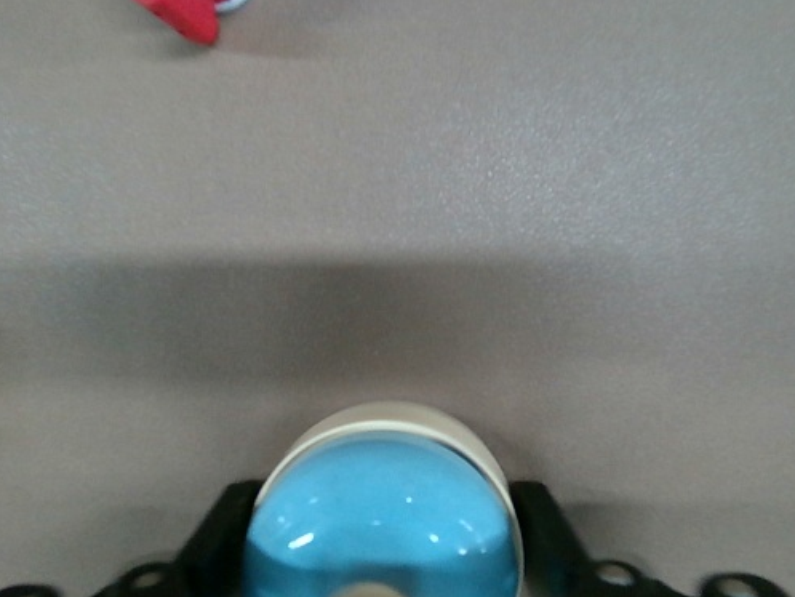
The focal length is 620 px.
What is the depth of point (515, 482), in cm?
14.6
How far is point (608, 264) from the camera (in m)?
0.143
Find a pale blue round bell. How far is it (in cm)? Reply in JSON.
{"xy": [387, 509], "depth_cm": 11.8}
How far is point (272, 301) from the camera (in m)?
0.146
